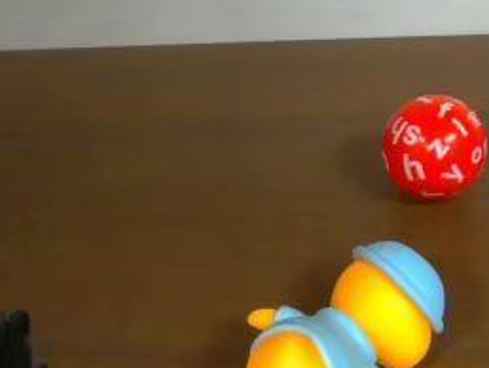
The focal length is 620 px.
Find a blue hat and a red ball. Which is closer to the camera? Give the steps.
Blue hat: pixel (400, 262), depth ≈ 28.4 cm
Red ball: pixel (434, 139), depth ≈ 36.7 cm
Comparison: 28.4 < 36.7
Closer to the camera: blue hat
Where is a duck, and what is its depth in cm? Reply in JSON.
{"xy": [325, 353], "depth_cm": 24.2}
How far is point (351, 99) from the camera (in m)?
0.526
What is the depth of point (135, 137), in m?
0.495
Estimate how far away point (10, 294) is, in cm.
35.1
